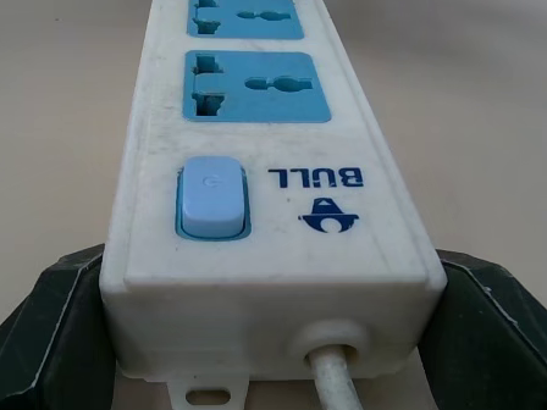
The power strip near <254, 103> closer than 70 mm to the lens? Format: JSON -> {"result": false}
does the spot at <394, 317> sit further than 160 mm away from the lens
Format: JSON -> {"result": false}
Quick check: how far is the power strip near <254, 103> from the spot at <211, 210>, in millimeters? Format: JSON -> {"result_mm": 38}
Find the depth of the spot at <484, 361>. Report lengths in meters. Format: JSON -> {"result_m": 0.072}
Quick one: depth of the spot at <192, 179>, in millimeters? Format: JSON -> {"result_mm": 80}
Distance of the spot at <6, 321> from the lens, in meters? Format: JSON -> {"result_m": 0.062}
